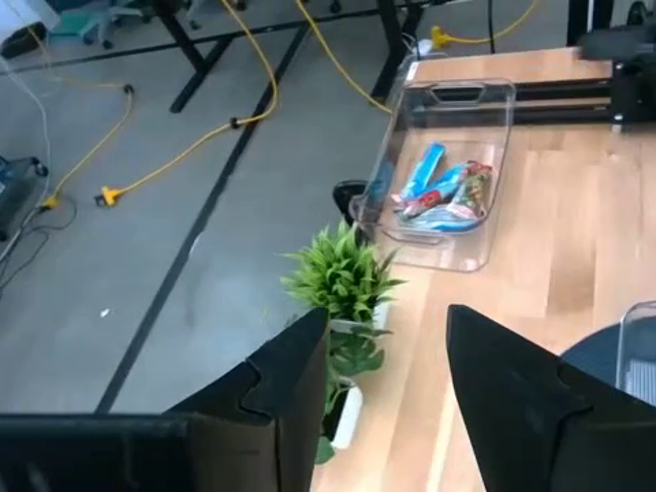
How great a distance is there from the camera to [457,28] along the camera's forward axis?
7.616 ft

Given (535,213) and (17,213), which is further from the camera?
(17,213)

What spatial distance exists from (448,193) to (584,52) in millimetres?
273

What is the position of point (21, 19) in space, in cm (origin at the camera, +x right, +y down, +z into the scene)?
(-289.8, -214.0, 432.0)

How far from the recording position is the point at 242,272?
1864 millimetres

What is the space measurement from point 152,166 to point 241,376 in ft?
9.064

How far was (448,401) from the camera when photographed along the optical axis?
48.1 centimetres

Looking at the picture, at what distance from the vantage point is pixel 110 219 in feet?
8.013

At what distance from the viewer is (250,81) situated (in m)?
2.748

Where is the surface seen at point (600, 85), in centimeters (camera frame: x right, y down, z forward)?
(39.9, -23.5, 62.3)

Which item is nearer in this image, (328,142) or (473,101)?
(473,101)

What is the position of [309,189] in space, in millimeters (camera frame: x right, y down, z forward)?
(-80, -256, 2012)

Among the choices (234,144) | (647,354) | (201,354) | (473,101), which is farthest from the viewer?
(234,144)

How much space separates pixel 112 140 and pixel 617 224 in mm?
3063

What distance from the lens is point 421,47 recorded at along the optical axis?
90.76 inches

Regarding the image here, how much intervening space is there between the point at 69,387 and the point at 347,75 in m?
1.992

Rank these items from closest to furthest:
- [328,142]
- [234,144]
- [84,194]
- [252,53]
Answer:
[328,142], [234,144], [84,194], [252,53]

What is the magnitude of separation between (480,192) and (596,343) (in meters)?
0.227

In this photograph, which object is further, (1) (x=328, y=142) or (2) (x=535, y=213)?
(1) (x=328, y=142)

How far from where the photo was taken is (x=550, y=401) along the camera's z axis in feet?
0.200

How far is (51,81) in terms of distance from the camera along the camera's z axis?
3904mm

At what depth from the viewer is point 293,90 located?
2.521m

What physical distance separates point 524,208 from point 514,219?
22 mm
